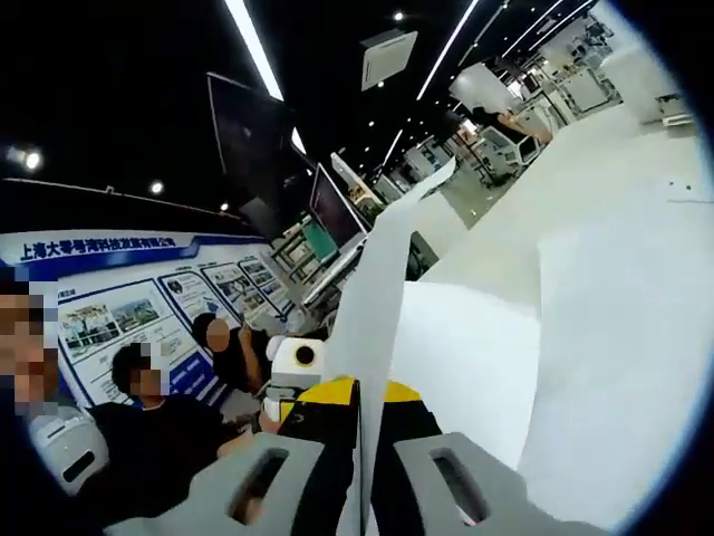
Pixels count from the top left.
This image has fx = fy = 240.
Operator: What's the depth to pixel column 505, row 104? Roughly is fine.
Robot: approximately 3.4 meters
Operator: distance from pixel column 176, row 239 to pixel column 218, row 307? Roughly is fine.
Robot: approximately 1.1 meters
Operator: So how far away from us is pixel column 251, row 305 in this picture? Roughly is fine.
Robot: approximately 2.9 meters
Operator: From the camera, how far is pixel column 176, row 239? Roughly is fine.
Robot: approximately 2.3 meters
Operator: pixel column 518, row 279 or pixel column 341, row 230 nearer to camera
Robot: pixel column 518, row 279
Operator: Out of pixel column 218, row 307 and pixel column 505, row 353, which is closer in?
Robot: pixel column 505, row 353
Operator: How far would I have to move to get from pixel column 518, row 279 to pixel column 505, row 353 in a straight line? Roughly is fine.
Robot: approximately 0.1 meters
